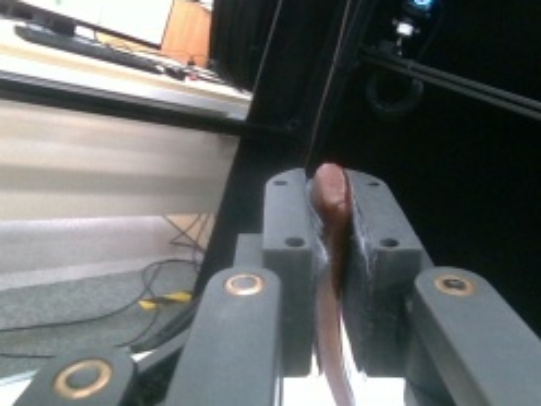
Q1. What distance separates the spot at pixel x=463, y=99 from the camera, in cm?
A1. 122.9

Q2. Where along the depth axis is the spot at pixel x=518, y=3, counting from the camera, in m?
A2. 1.140

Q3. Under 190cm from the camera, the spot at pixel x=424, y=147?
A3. Yep

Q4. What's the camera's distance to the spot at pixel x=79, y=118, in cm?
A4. 139.9

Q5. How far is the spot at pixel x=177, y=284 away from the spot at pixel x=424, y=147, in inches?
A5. 44.0

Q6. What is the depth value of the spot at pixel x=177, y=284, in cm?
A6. 191.7

